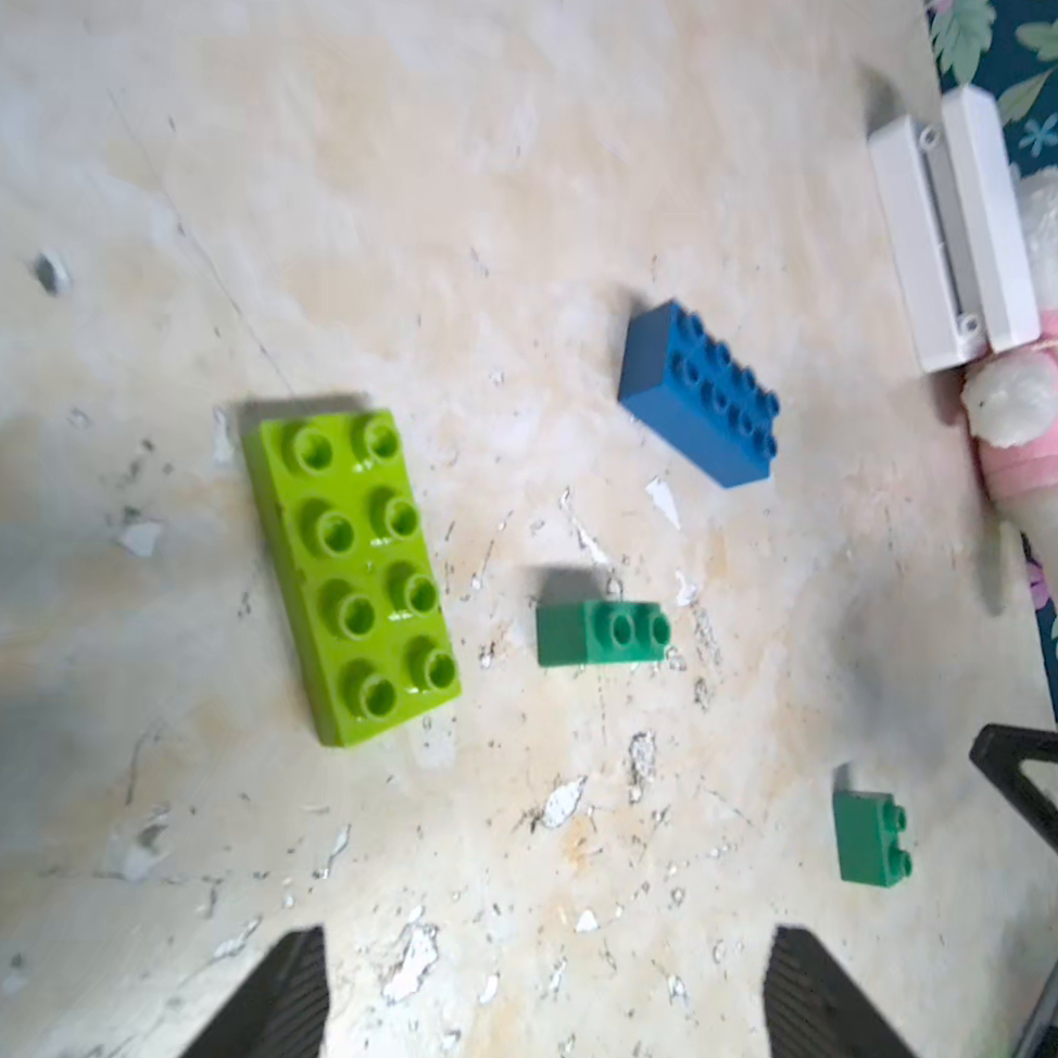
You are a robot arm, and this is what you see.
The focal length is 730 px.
which is nearer, the lime-green brick at (337, 505) or the blue brick at (692, 392) -> The lime-green brick
Teleop here, how wide is the blue brick at (692, 392) so I can set the jaws? Roughly is fine. -> 3 centimetres
In this image, is the lime-green brick at (337, 505) narrower than 2.1 centimetres? -> No
How long would the lime-green brick at (337, 505) be if I held it up to a ruler? Roughly is fine. -> 6 centimetres
What's the end-to-end length of the blue brick at (692, 392)? Roughly is fine. -> 7 centimetres
